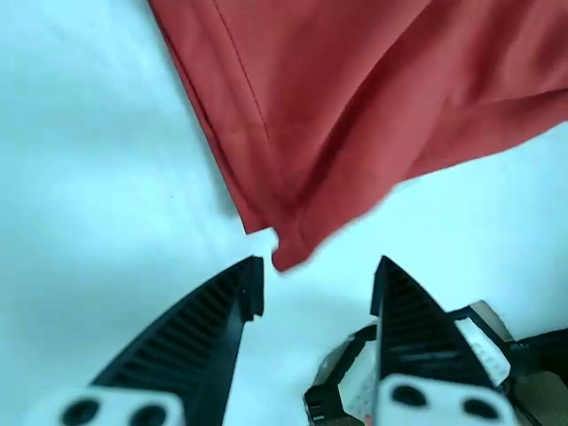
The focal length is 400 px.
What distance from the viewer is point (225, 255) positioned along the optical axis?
0.20 metres

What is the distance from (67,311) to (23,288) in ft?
0.08

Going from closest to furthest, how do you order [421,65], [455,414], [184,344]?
[455,414] < [184,344] < [421,65]

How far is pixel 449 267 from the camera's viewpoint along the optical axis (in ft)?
0.72

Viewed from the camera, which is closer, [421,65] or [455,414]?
[455,414]

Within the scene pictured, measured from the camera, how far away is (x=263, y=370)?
25.1 cm

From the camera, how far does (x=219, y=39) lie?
0.463 ft

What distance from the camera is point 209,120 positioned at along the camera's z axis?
157mm

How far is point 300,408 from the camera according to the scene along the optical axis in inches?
11.05

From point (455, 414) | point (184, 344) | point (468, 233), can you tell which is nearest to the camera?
point (455, 414)

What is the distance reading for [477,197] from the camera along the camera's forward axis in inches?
7.64

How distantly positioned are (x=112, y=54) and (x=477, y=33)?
13.4 centimetres

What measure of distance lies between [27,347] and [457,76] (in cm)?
24.9

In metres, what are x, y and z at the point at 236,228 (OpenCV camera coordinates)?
(-0.022, 0.007, 0.188)

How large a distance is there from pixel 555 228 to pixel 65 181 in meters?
0.24

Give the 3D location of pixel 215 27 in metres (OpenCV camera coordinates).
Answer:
(-0.024, -0.064, 0.139)

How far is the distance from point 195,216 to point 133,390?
0.11 m

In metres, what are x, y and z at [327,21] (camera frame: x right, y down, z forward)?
(0.016, -0.067, 0.142)

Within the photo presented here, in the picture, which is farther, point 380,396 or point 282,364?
point 282,364

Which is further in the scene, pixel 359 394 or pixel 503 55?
pixel 359 394

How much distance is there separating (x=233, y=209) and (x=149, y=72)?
0.07 metres

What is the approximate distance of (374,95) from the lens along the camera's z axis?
15.8cm

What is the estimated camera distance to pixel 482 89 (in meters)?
0.16
